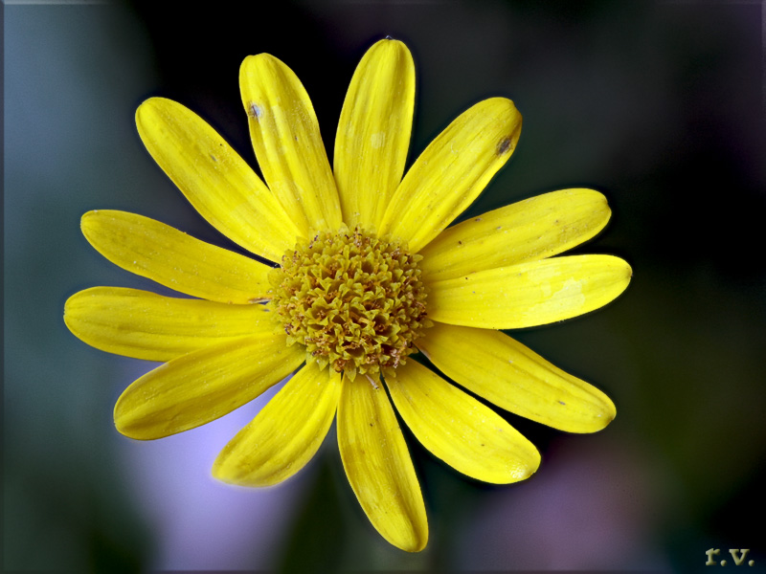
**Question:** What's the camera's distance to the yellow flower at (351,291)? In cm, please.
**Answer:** 7.2 centimetres

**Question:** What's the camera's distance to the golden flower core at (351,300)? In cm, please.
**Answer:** 7.2 centimetres

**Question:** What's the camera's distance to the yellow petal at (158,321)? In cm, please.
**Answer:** 7.0 centimetres

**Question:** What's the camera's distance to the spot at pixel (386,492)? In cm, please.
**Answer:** 6.8 centimetres

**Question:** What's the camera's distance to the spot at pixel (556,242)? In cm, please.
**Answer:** 7.4 centimetres

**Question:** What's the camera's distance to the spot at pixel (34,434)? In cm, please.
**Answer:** 8.6 centimetres

